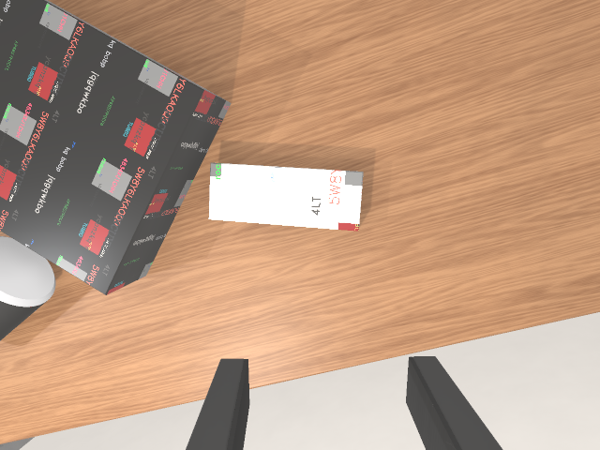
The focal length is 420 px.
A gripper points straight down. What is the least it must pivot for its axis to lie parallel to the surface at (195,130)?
0 deg
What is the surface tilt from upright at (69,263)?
90 deg
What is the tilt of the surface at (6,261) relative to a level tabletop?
90 deg
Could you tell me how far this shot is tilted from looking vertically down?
11 deg
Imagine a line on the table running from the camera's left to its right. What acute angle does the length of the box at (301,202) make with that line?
3 deg
